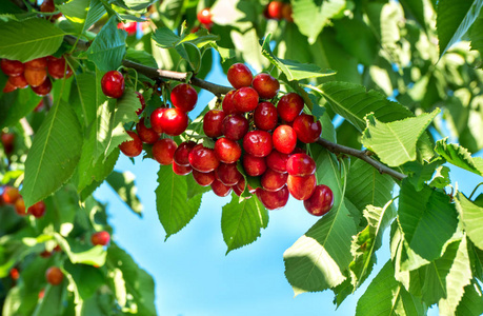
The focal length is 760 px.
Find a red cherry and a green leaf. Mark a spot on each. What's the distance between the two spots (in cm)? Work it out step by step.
Red cherry: pixel (273, 198), depth: about 51.7 cm
Green leaf: pixel (52, 154), depth: about 57.4 cm
Gap across the image: about 16.7 cm
Depth gap = 57.4 - 51.7 = 5.7 cm
Straight-line distance = sqrt(gap across the image^2 + depth gap^2) = sqrt(16.7^2 + 5.7^2) = 17.6 cm
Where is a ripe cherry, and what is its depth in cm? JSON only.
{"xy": [320, 200], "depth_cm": 51.3}
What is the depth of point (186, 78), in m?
0.54
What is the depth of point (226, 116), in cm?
51.3
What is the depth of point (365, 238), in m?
0.49
